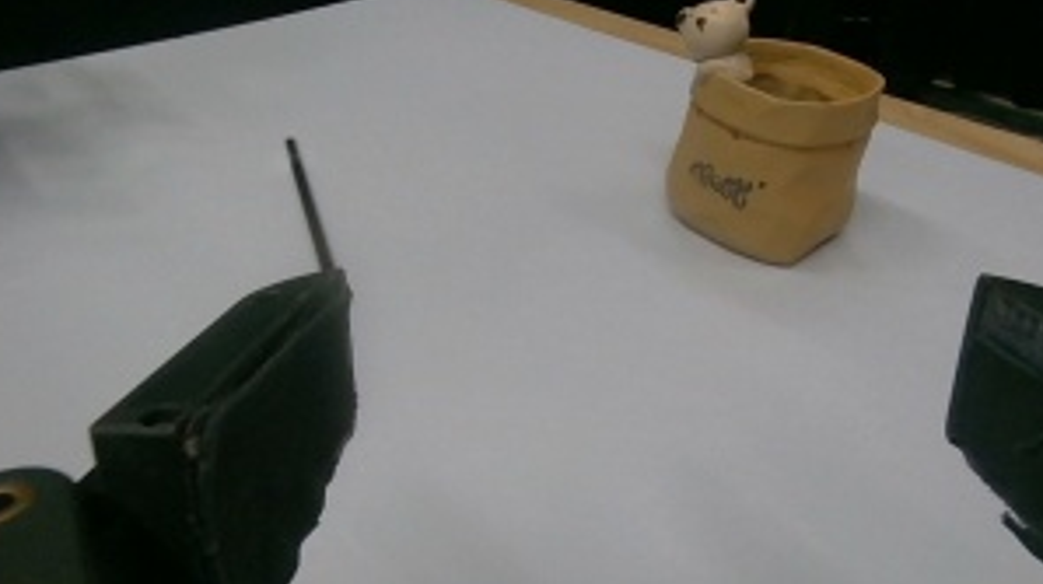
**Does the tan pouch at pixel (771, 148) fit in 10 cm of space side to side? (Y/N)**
Y.

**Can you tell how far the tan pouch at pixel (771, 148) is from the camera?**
30.7 cm.

